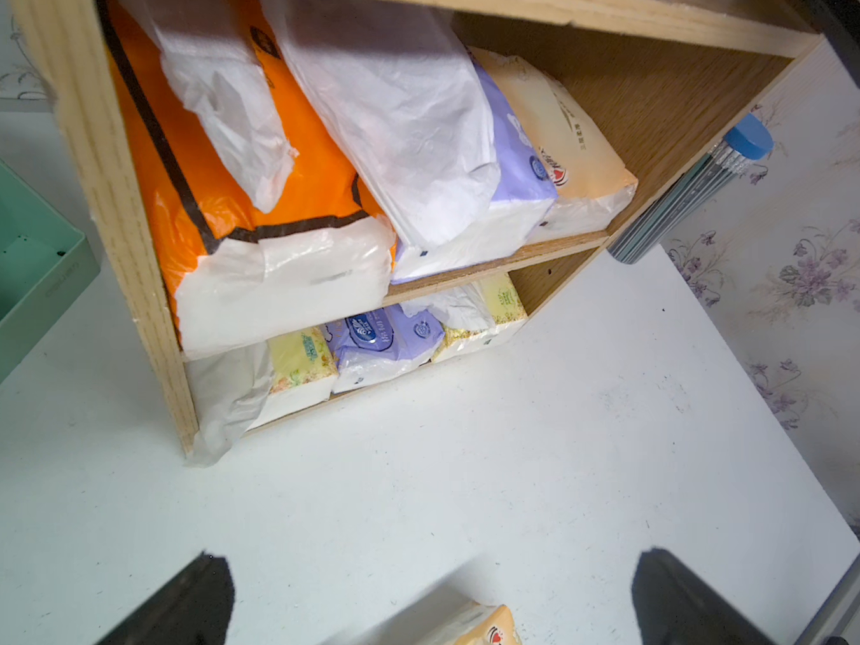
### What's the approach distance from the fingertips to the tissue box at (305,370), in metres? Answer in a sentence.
Along the gripper's pointing direction, the tissue box at (305,370) lies ahead of the fingertips by 0.196 m.

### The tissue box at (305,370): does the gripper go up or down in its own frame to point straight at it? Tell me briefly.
Move the gripper down.

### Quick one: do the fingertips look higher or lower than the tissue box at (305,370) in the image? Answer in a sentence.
In the image, the fingertips appear lower than the tissue box at (305,370).

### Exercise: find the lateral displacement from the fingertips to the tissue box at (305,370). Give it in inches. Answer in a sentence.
The sideways correction needed to align the end effector with the tissue box at (305,370) is 3.6 in to the left.

